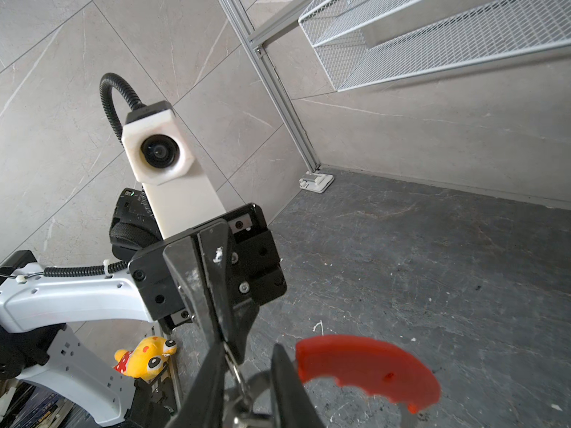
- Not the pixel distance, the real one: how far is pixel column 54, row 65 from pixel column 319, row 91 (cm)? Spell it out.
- sixty-three centimetres
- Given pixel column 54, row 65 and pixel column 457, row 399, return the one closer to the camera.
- pixel column 457, row 399
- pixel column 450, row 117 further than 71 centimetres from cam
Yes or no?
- no
